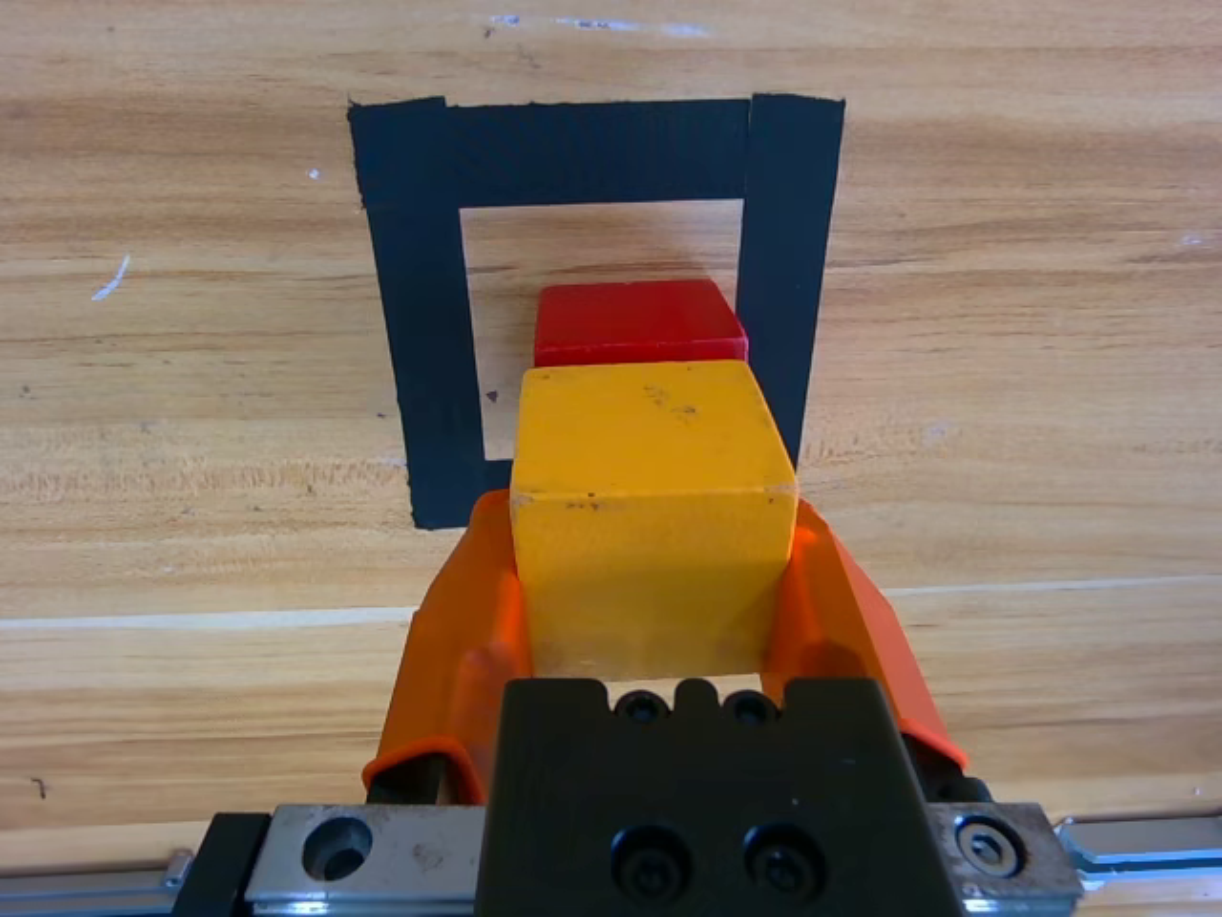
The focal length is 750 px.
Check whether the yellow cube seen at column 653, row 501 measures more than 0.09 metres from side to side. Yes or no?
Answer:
no
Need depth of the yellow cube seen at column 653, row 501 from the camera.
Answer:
11.0 centimetres
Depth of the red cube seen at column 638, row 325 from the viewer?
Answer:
14.7 centimetres
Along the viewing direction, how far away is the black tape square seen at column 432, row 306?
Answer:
17.2 centimetres
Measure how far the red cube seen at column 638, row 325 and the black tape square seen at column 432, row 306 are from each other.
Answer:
5.4 centimetres
